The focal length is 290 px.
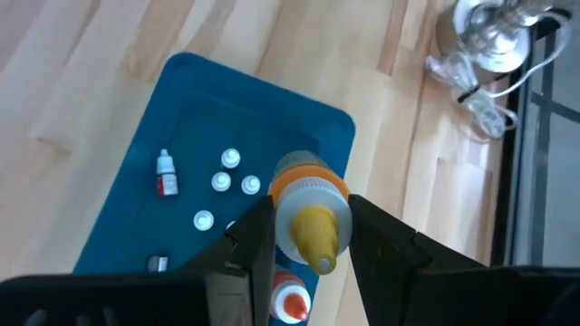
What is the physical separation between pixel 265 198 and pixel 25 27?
0.36 m

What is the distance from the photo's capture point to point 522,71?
0.42 m

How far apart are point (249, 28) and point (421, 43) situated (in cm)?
24.2

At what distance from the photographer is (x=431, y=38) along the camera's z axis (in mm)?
418

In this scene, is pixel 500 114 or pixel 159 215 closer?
pixel 159 215

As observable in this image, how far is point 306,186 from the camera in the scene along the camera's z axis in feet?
0.33

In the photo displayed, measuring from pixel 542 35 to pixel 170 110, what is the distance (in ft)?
1.75

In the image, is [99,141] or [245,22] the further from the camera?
[245,22]

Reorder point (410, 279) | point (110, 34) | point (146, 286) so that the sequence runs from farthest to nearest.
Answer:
point (110, 34), point (410, 279), point (146, 286)

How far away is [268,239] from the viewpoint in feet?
0.28

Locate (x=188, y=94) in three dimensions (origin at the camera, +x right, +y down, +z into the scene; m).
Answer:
(-0.106, -0.073, 0.316)

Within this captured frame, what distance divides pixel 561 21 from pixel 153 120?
57.2 centimetres

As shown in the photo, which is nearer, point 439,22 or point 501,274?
point 501,274

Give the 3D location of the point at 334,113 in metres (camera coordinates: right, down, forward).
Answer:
(0.047, -0.048, 0.293)

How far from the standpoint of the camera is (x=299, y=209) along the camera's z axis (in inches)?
3.88

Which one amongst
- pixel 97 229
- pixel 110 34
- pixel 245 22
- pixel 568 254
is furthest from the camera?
pixel 568 254

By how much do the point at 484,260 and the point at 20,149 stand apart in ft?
1.74

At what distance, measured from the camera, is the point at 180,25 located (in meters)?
0.34

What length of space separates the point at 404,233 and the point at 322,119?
0.805 ft

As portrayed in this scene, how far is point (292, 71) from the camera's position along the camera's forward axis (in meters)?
0.36

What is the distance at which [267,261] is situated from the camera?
84mm

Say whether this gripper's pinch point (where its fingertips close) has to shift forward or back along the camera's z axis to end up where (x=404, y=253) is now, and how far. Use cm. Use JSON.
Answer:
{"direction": "back", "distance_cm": 4.4}

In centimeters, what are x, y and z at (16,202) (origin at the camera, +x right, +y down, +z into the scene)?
(-24.9, 3.7, 26.9)

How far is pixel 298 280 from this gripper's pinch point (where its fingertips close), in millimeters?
145

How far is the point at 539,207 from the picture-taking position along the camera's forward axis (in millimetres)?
389

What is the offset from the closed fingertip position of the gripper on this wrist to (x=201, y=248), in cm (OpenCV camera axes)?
(-9.7, 6.8, 18.6)

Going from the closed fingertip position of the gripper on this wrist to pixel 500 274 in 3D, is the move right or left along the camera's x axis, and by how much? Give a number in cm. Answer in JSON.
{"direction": "right", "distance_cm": 1.9}
